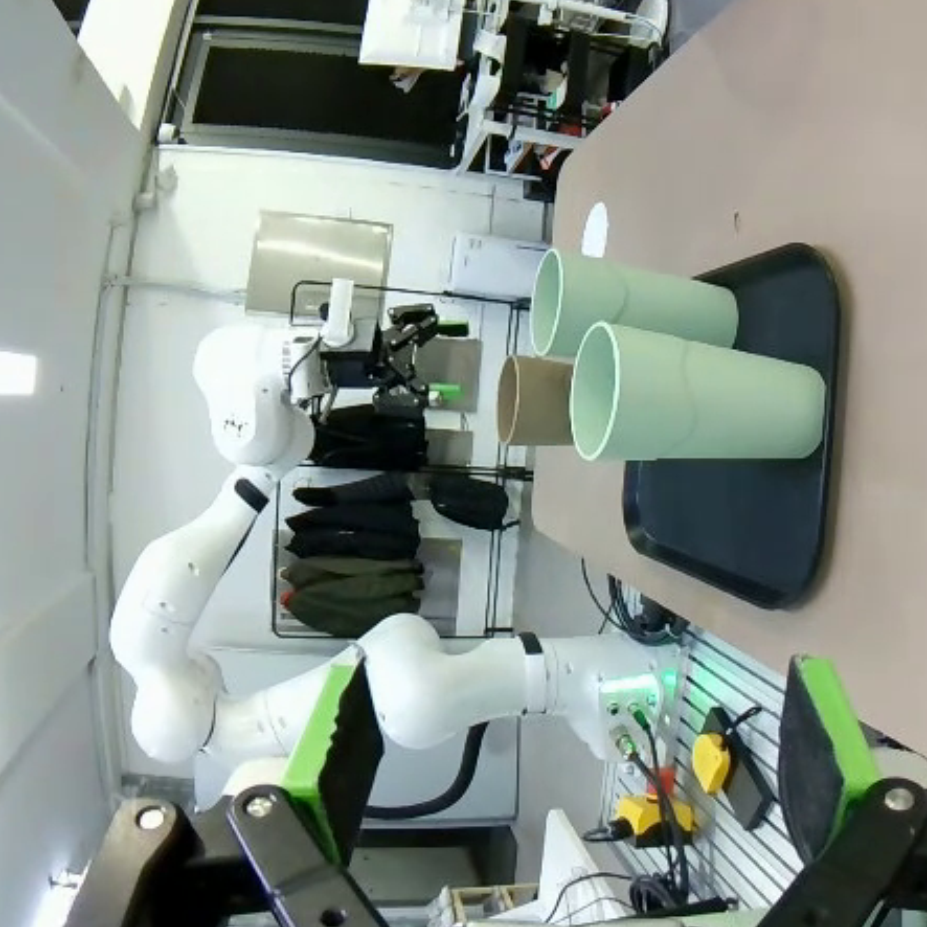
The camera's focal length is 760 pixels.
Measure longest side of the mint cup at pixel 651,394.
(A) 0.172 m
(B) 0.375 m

A

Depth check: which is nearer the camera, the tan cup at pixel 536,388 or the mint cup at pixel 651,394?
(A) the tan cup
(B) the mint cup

B

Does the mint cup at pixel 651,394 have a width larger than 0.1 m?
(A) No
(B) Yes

A

